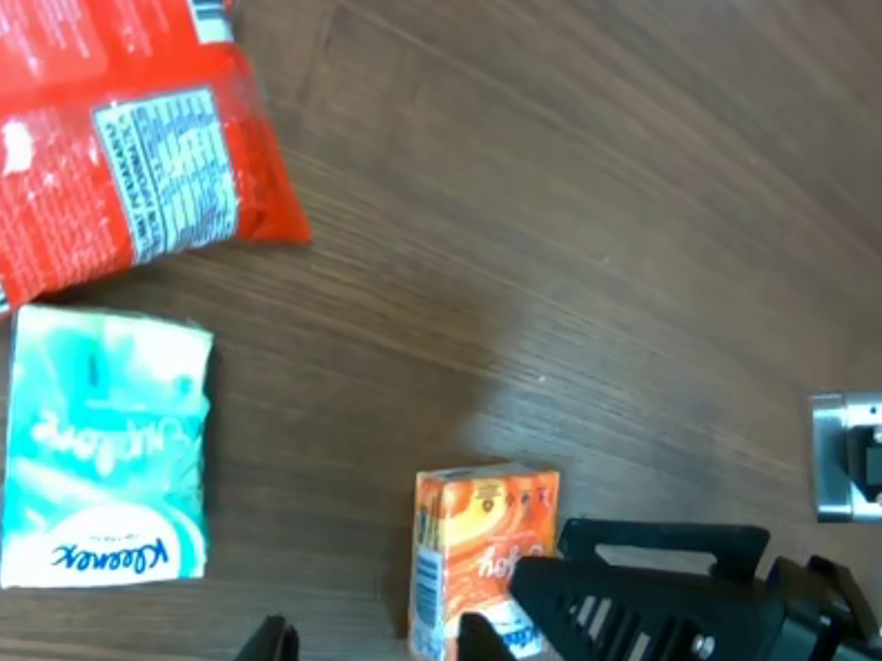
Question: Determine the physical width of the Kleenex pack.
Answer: 4.9 cm

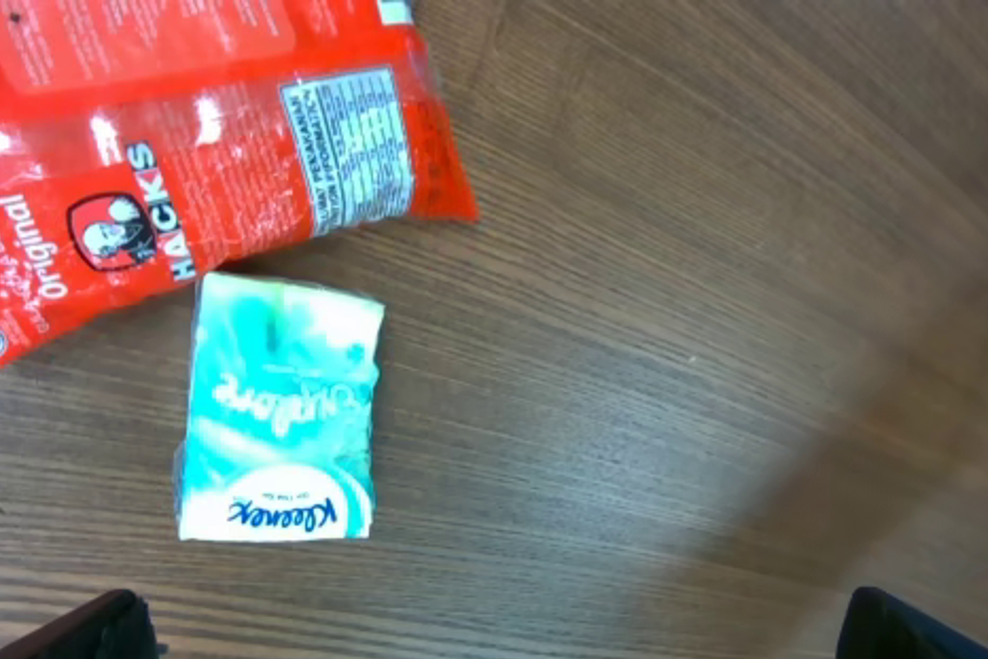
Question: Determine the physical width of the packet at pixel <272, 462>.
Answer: 4.9 cm

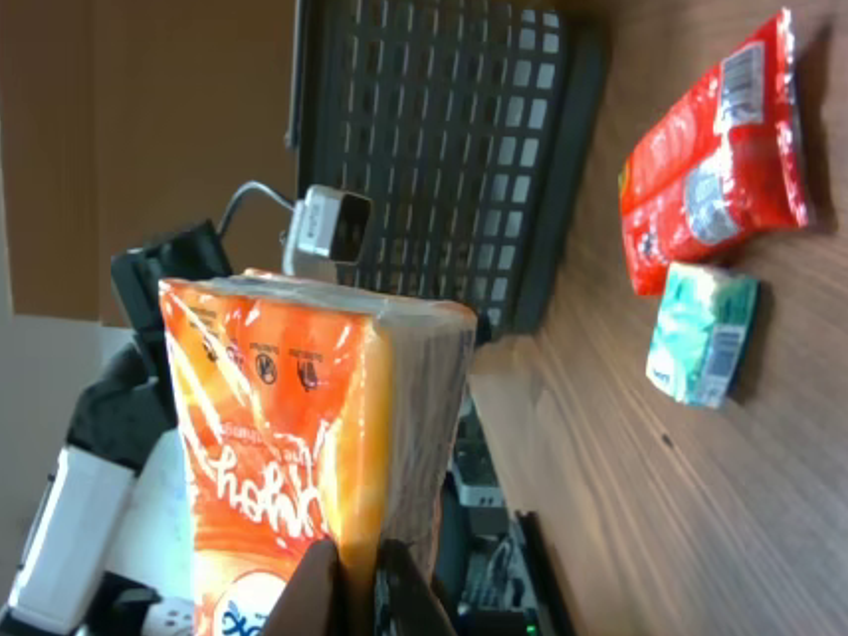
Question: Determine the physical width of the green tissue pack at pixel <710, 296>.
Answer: 4.7 cm

